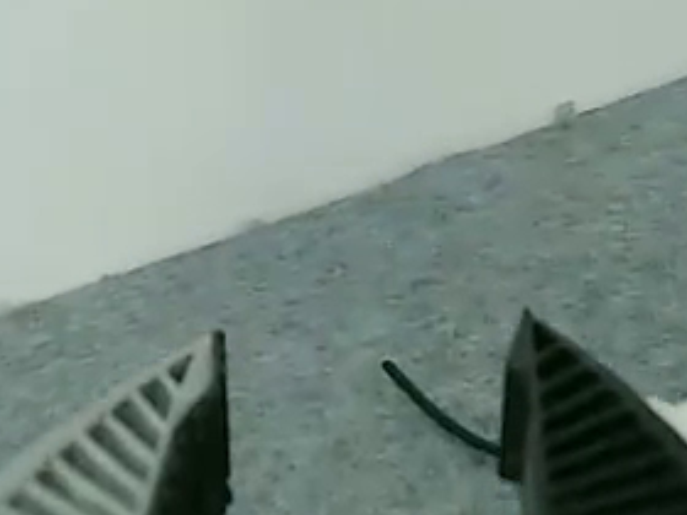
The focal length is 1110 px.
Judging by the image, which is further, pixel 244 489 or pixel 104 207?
pixel 104 207

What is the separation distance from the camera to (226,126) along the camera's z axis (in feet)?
1.727

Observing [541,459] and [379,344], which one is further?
[379,344]

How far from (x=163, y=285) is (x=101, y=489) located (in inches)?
16.17

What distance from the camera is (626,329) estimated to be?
1.385ft

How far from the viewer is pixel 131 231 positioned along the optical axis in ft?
1.711

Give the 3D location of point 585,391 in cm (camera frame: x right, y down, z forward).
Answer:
(2.4, 1.3, 11.2)

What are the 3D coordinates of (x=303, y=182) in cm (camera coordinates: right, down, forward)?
(-2.1, -3.8, 55.9)

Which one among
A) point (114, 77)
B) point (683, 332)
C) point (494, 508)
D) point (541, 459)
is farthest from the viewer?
point (114, 77)

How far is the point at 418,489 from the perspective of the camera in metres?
0.365

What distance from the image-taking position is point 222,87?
1.699ft

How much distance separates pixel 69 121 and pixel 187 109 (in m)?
0.056

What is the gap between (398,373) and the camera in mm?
417

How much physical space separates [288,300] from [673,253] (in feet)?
0.534

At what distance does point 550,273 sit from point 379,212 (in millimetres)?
102

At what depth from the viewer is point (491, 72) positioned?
0.595m

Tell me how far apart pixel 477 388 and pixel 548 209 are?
13.4 cm

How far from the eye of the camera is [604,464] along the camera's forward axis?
0.102m

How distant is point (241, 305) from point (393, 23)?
0.171m

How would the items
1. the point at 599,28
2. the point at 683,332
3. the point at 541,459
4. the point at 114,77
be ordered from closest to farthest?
the point at 541,459, the point at 683,332, the point at 114,77, the point at 599,28

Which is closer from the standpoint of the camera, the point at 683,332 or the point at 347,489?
the point at 347,489

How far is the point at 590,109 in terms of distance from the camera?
0.636 metres

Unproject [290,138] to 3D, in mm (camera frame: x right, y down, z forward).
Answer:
(-26, -59, 547)
